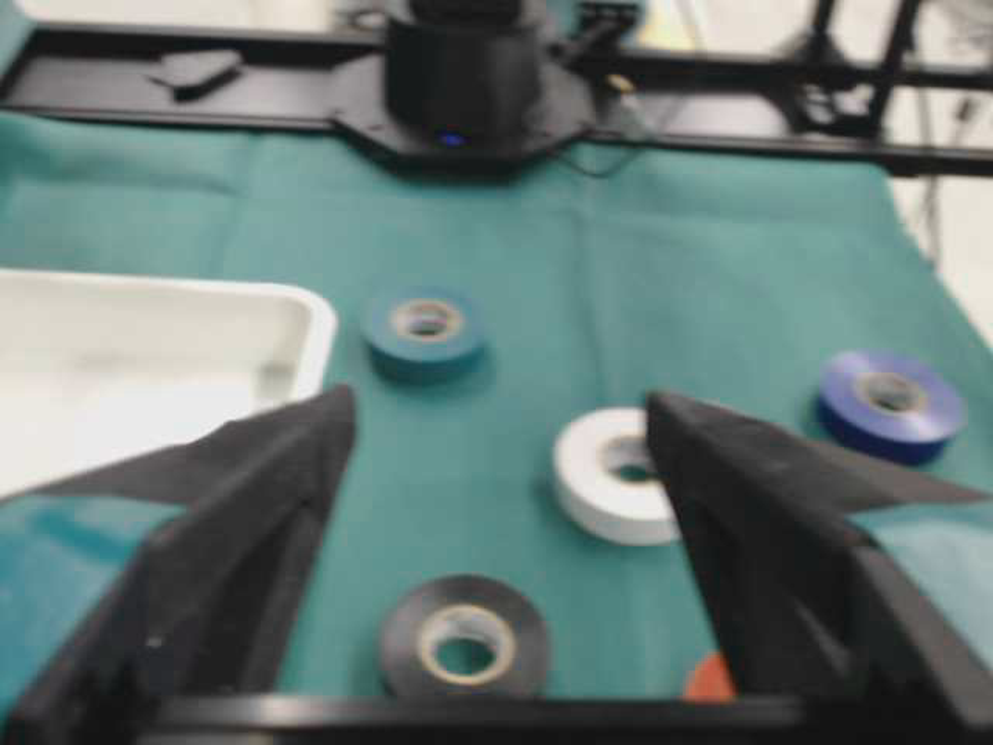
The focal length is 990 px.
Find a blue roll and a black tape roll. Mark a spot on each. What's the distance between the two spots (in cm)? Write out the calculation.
Blue roll: at (422, 332), depth: about 57.1 cm
Black tape roll: at (463, 606), depth: about 41.4 cm
Difference in the image plane: about 12.3 cm
Depth difference = 57.1 - 41.4 = 15.7 cm
Distance = sqrt(difference in the image plane^2 + depth difference^2) = sqrt(12.3^2 + 15.7^2) = 19.9 cm
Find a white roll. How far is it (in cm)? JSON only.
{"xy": [612, 492], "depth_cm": 46.9}
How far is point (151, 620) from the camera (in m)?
0.10
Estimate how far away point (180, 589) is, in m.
0.10
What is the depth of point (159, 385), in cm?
53.4
